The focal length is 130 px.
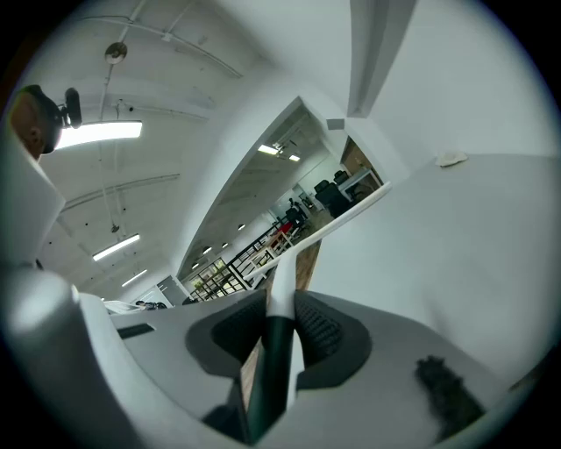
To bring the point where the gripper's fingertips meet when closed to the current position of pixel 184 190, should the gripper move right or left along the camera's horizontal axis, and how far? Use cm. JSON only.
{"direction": "left", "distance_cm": 234.6}

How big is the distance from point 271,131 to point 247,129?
0.356 metres

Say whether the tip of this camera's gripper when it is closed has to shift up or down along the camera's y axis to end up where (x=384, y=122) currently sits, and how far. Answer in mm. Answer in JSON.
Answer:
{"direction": "up", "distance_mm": 968}

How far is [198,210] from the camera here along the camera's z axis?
273.2 cm

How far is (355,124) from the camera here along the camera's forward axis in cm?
112.3

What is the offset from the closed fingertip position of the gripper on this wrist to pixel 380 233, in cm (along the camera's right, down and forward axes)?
(42.0, -2.0, 37.6)

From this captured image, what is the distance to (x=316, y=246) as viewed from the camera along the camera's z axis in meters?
3.057

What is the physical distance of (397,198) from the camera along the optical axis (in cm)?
58.7

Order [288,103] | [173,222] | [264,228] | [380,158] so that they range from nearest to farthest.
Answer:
[380,158]
[288,103]
[173,222]
[264,228]

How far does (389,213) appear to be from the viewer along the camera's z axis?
0.547 m

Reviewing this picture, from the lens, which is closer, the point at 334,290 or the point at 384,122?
the point at 334,290

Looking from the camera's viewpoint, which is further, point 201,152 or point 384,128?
point 201,152

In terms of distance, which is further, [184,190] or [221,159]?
[184,190]

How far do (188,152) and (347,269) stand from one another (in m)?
3.309

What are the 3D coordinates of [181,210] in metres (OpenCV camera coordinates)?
(-2.681, -0.423, 3.038)

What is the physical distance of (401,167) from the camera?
41.91 inches

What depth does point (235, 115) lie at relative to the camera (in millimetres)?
1657

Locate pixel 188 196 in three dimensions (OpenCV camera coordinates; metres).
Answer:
(-2.217, -0.688, 2.735)

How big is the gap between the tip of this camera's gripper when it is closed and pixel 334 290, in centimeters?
40.2

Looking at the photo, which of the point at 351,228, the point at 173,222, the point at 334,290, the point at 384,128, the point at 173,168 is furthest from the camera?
the point at 173,222

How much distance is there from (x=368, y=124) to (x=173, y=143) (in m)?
3.109

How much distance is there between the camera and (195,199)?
2665 millimetres

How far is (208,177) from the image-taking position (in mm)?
2299

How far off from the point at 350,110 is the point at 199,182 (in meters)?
2.824

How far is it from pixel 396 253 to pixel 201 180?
3.066 meters

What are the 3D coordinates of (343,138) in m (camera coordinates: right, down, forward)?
(1.188, -1.698, 2.189)

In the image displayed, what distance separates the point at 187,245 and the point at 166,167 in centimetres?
235.7
